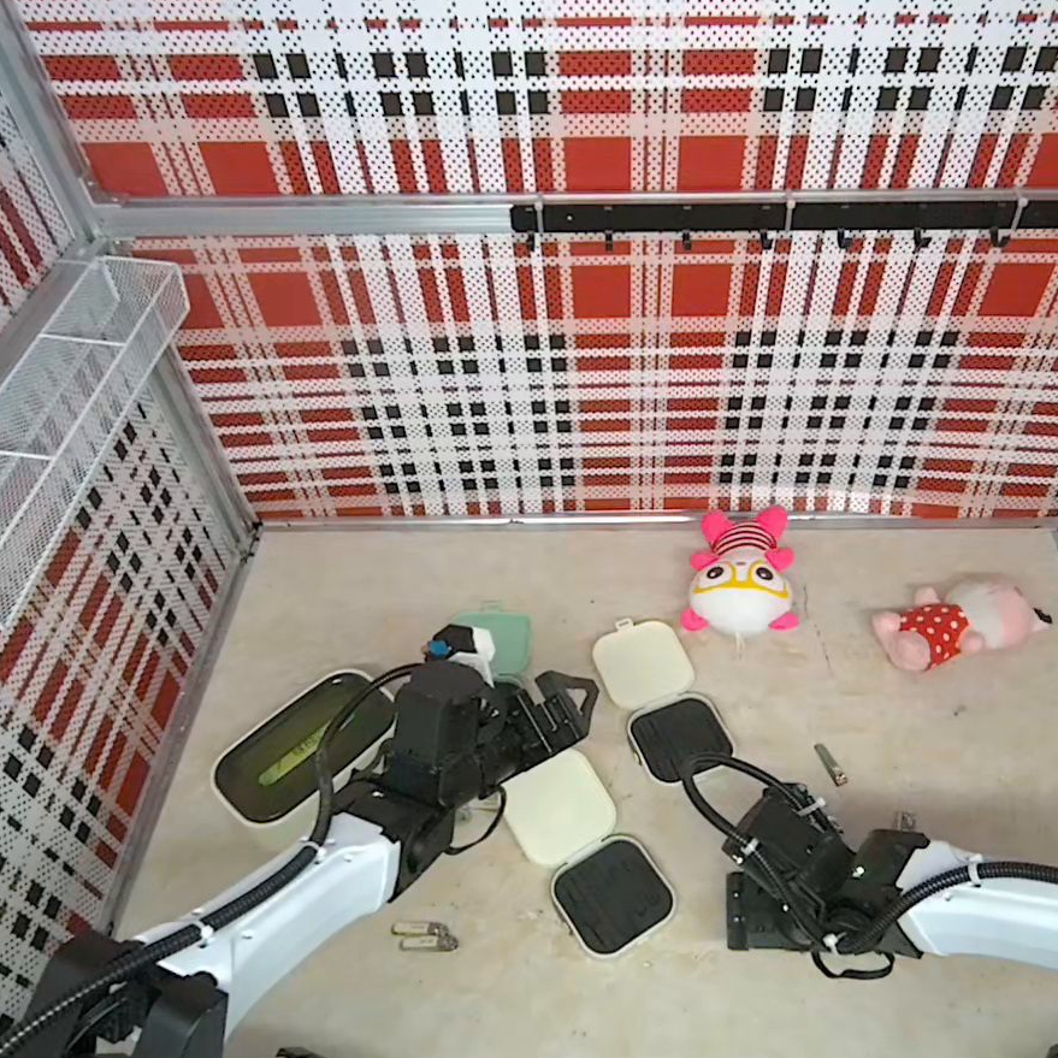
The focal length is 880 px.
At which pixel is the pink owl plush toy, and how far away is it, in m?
(740, 584), 1.068 m
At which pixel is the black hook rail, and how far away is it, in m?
(608, 219), 0.893 m
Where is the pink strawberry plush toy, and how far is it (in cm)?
(932, 634), 103.1 cm
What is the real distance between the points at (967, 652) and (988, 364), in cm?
36.4
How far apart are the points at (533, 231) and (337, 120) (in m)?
0.209
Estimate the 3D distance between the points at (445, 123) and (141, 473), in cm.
53.6
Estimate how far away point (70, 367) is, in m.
0.852
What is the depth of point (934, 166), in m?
0.895
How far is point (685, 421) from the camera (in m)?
1.164
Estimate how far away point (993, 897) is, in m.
0.550
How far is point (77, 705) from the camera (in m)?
0.913
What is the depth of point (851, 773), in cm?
98.1
